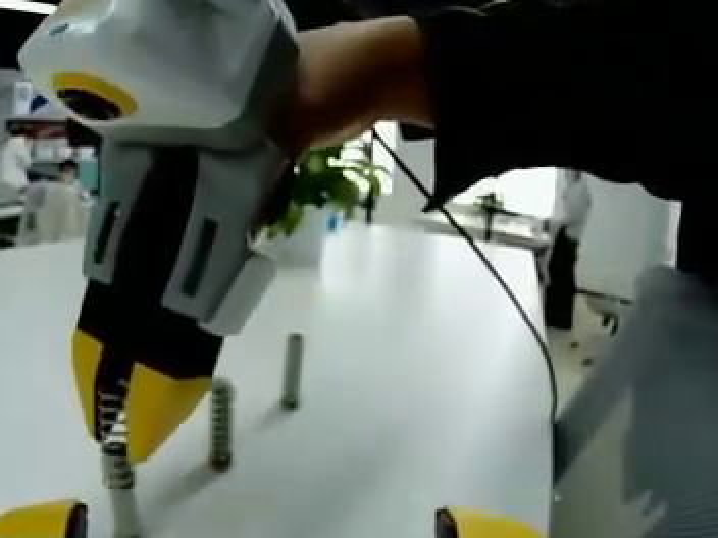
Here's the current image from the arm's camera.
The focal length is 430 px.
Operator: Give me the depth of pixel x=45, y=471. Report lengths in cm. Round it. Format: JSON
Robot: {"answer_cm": 19}
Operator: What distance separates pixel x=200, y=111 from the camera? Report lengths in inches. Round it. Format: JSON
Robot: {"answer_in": 4}
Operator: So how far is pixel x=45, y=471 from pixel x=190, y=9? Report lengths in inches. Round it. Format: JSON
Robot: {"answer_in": 10}
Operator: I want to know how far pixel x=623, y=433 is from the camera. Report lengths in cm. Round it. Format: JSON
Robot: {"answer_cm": 25}
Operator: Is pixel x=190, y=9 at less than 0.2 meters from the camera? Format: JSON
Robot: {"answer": true}
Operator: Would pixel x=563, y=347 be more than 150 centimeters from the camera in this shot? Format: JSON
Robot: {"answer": true}
